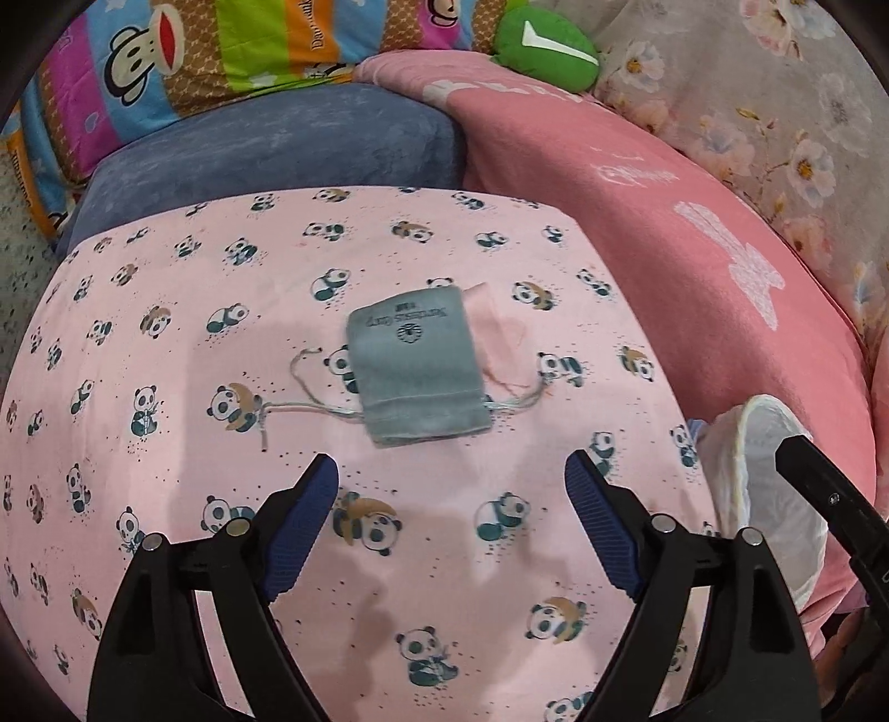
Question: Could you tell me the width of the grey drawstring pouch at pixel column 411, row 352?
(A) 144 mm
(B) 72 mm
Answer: (B) 72 mm

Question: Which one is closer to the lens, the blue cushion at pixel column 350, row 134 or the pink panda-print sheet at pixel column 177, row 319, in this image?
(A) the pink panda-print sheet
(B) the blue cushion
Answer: (A) the pink panda-print sheet

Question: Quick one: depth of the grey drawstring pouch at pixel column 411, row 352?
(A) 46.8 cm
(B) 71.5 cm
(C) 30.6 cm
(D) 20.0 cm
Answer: (D) 20.0 cm

